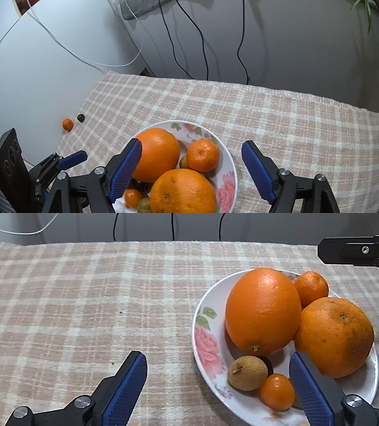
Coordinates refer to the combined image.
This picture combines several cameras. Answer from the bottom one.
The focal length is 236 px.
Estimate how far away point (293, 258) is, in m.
0.339
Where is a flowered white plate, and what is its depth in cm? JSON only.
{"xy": [207, 343], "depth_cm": 18.0}
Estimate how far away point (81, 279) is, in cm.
24.1
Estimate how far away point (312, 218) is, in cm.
53.2
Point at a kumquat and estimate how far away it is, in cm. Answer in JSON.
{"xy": [276, 392], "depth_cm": 15.1}
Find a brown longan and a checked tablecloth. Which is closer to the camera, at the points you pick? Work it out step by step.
Brown longan: pixel (246, 372), depth ≈ 15.1 cm
Checked tablecloth: pixel (89, 298), depth ≈ 22.4 cm
Compare the depths: 15.1 < 22.4
Closer: brown longan
